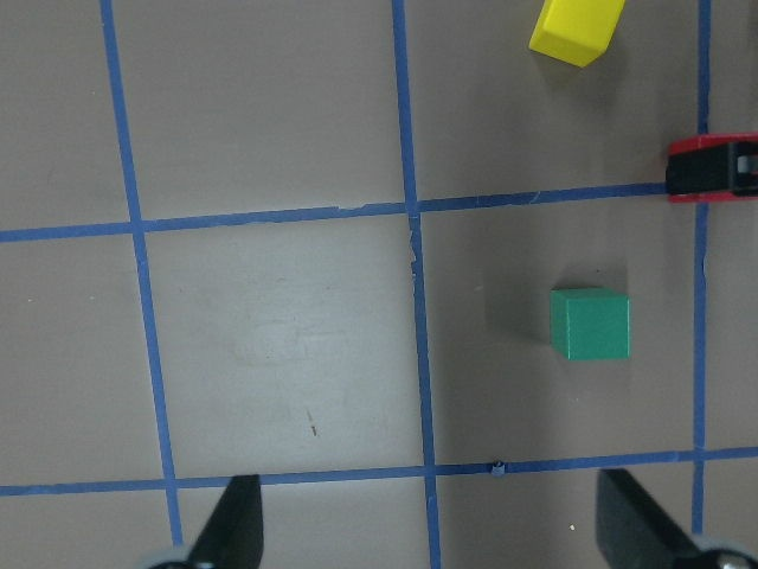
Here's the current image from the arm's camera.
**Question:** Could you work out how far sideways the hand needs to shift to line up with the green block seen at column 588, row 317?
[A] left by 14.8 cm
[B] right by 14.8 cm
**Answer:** [B]

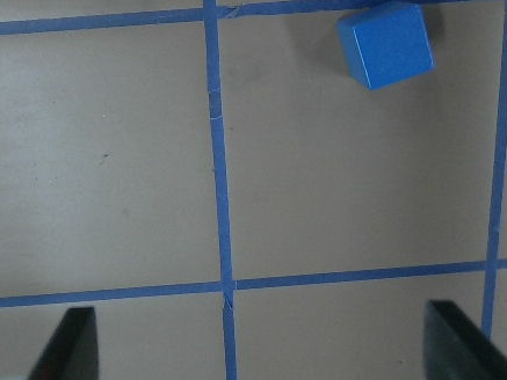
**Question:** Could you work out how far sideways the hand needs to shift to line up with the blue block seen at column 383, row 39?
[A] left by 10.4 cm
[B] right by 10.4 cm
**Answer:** [B]

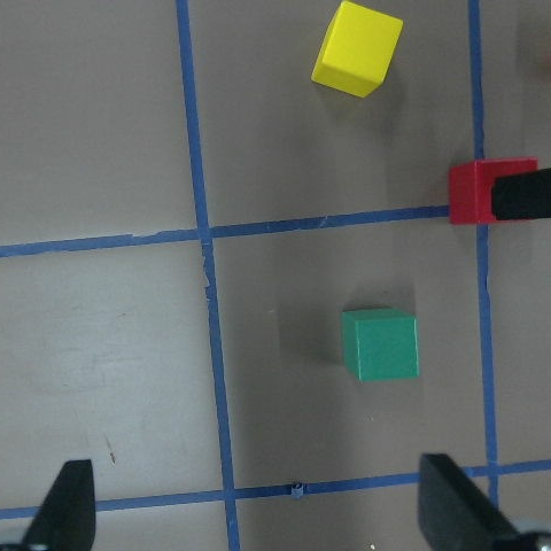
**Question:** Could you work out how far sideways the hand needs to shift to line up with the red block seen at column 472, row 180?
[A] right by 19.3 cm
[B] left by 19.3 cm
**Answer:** [A]

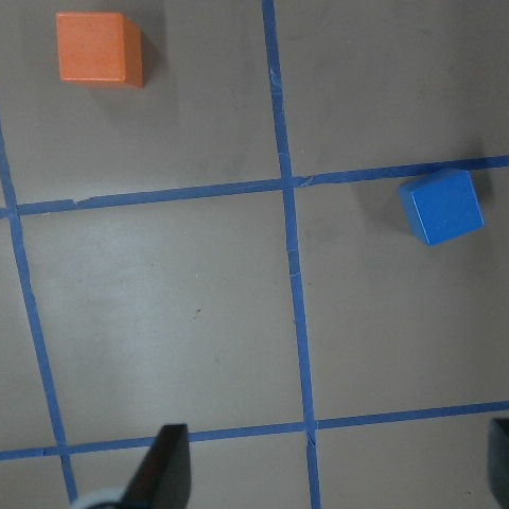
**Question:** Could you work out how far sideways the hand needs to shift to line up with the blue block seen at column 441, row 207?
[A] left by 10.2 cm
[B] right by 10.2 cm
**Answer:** [B]

